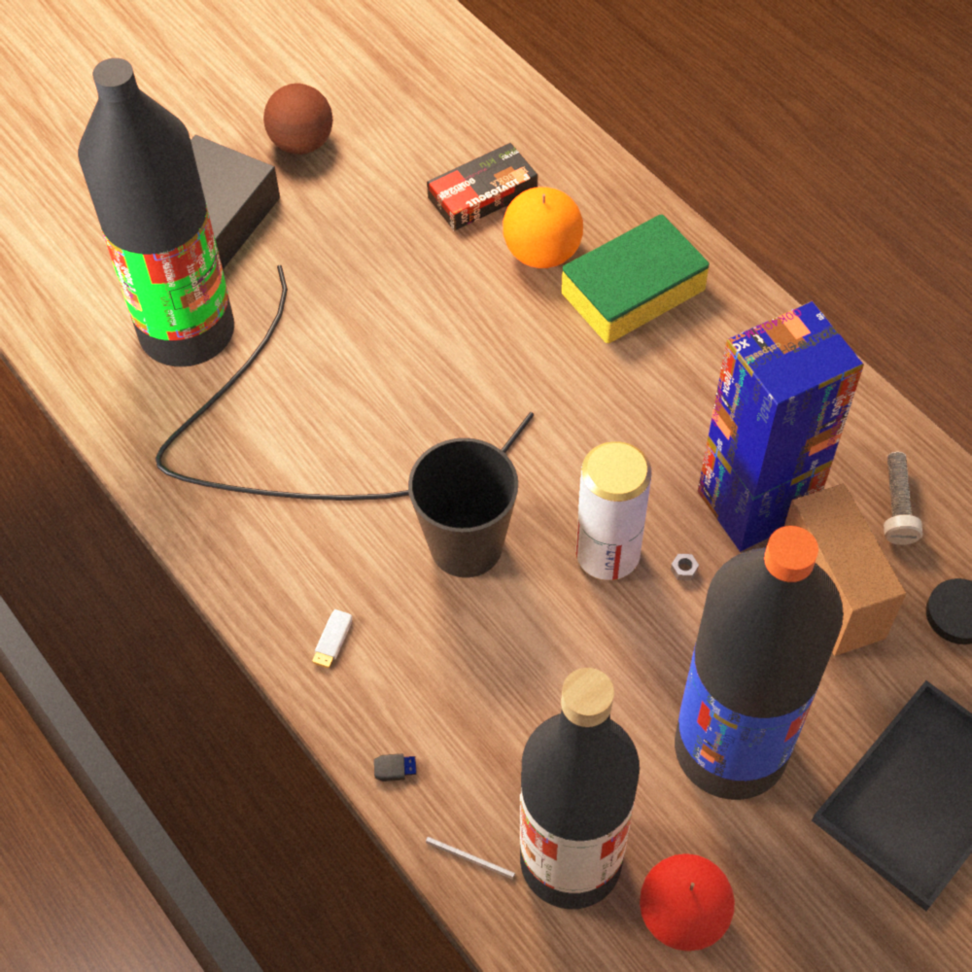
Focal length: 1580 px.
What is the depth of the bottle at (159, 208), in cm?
127.0
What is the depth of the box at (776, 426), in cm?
122.8
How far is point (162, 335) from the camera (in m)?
1.374
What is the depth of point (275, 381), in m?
1.402
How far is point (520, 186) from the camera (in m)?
1.493
